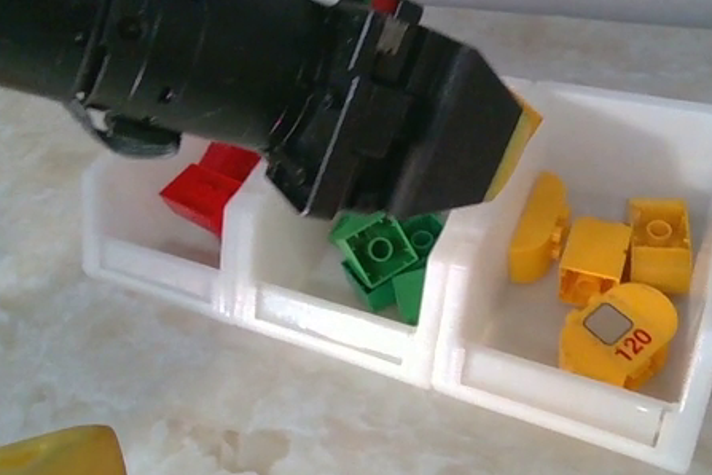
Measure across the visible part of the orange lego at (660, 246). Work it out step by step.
Real size: about 3.3 cm
Edges: (631, 248), (690, 245)
Size in pixels = sqrt((690 - 631)^2 + (248 - 245)^2) = 59 px
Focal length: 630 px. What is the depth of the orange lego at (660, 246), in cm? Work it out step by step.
Depth = focal length * real size / size in pixels = 630 * 3.3 / 59 = 35.2 cm
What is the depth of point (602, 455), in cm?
30.1
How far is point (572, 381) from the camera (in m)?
0.281
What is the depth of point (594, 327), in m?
0.308
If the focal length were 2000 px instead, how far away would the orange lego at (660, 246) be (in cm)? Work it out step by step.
Depth = focal length * real size / size in pixels = 2000 * 3.3 / 59 = 111.9 cm
